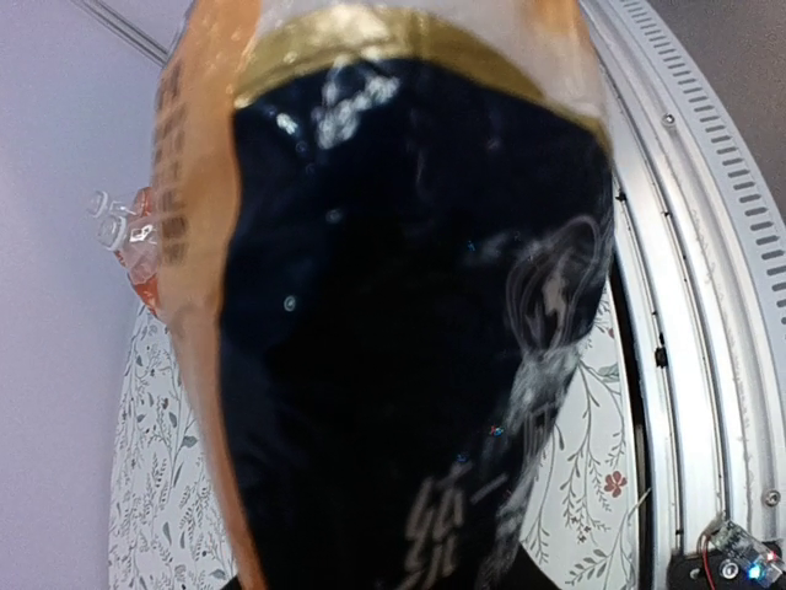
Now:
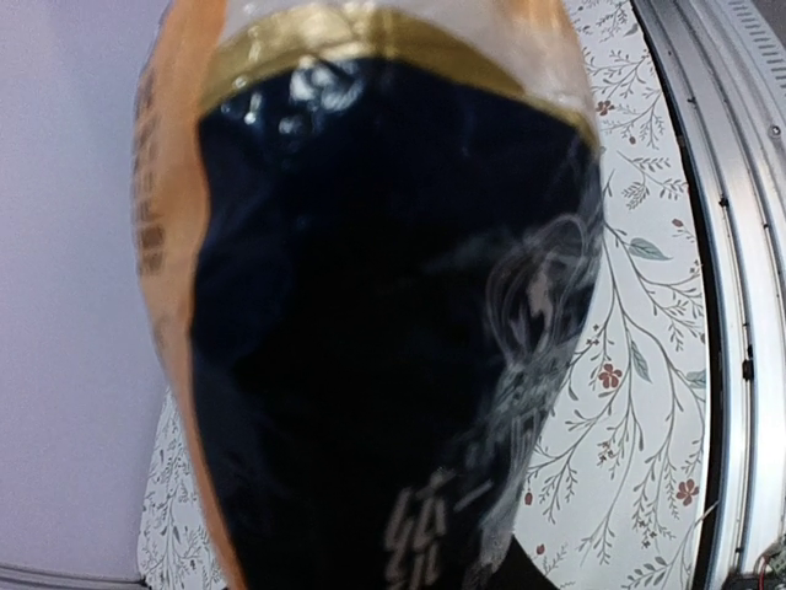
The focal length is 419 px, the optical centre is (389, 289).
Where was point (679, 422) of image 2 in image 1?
[597, 417]
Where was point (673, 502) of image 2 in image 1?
[602, 495]
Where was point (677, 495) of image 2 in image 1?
[605, 488]
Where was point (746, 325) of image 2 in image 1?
[655, 313]
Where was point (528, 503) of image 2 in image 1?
hidden
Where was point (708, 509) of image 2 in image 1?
[641, 496]
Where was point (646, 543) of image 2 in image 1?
[582, 538]
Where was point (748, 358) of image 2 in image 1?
[661, 345]
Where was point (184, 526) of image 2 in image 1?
[149, 575]
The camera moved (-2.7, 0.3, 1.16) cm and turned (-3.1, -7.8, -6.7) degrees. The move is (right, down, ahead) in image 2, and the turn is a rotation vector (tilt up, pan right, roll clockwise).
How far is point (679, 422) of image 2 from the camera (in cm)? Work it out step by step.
Same point in image 1: (597, 417)
Lens distortion: too large to triangulate
Depth by eye ≈ 20.4 cm
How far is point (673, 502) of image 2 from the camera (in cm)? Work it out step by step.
Same point in image 1: (602, 495)
Lens distortion: too large to triangulate
Depth by eye ≈ 18.7 cm
